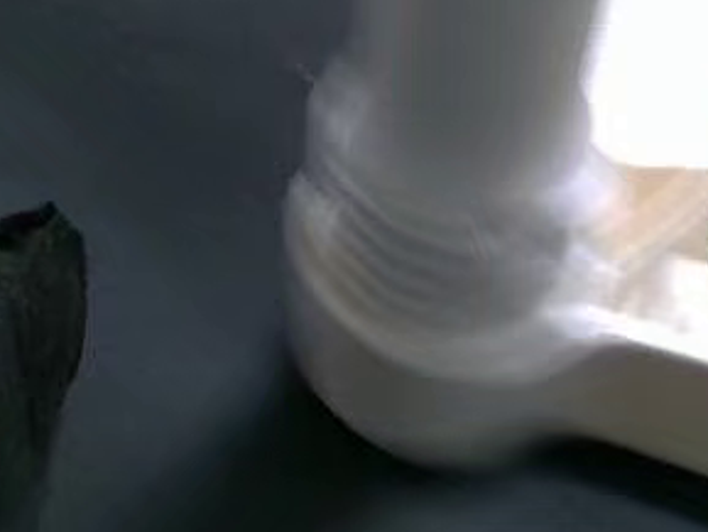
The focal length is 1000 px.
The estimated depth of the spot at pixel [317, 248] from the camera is 18.0 centimetres.
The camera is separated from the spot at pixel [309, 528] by 18.5 centimetres.
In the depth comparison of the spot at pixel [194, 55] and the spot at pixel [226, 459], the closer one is the spot at pixel [226, 459].
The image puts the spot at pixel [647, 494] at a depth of 19.4 centimetres.
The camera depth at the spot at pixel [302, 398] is 20.2 centimetres.
